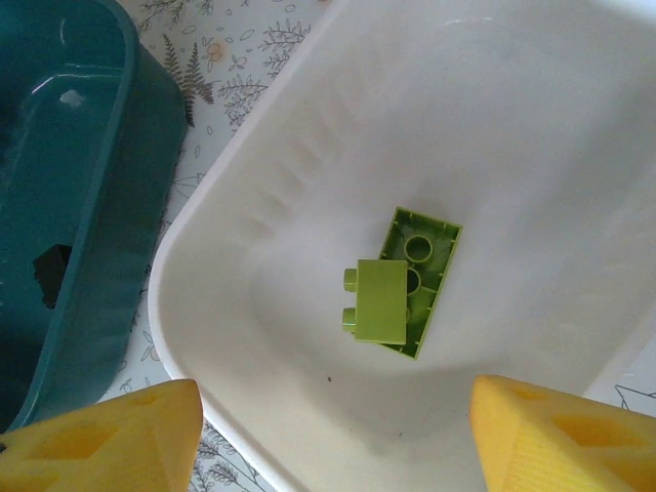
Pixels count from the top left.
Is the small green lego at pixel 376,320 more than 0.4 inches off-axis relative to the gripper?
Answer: Yes.
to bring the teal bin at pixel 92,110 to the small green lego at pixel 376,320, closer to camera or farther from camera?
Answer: Closer.
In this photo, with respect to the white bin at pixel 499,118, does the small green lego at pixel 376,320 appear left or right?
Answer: Left.
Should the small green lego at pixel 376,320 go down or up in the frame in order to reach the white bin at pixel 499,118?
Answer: Up.
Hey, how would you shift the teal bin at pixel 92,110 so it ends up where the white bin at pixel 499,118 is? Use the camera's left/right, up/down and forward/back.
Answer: 10.0 inches right, 1.1 inches down and 2.7 inches back.
